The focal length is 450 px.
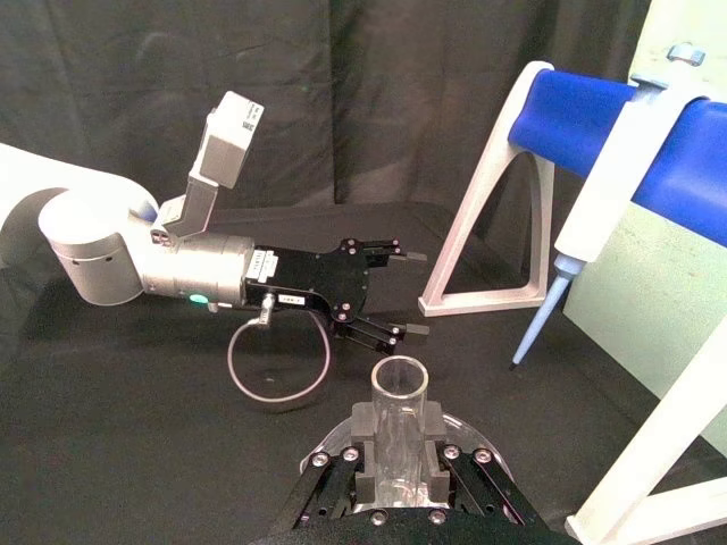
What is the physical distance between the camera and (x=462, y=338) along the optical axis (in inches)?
19.56

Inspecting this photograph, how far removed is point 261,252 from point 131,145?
44.9 cm

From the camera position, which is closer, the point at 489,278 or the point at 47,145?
the point at 489,278

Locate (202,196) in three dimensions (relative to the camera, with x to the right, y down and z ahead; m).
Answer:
(-0.103, -0.049, 0.289)

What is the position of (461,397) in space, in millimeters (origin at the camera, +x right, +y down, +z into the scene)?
(94, 119, 425)

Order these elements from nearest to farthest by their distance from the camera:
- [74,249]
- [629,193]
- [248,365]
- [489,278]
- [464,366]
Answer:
[629,193] < [74,249] < [248,365] < [464,366] < [489,278]

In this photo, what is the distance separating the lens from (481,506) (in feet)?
0.39

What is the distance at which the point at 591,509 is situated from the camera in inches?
11.52

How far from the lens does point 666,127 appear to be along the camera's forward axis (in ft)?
0.87

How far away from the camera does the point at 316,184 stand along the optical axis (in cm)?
76.6

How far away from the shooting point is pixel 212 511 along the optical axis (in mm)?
305

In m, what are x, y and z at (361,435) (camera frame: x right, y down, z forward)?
(0.000, 0.052, 0.142)

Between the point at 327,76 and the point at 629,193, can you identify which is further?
the point at 327,76

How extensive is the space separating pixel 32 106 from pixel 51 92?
0.116 feet

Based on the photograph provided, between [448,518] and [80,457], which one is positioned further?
[80,457]

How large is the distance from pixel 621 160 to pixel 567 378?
25.2cm

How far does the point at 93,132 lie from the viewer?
0.66 meters

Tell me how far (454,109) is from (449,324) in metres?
0.41

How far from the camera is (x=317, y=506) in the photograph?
118 millimetres

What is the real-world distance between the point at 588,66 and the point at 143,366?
0.76m

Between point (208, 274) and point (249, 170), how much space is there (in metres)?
0.43

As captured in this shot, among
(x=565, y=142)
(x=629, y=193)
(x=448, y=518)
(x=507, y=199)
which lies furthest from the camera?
(x=507, y=199)

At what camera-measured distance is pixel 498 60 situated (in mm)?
716
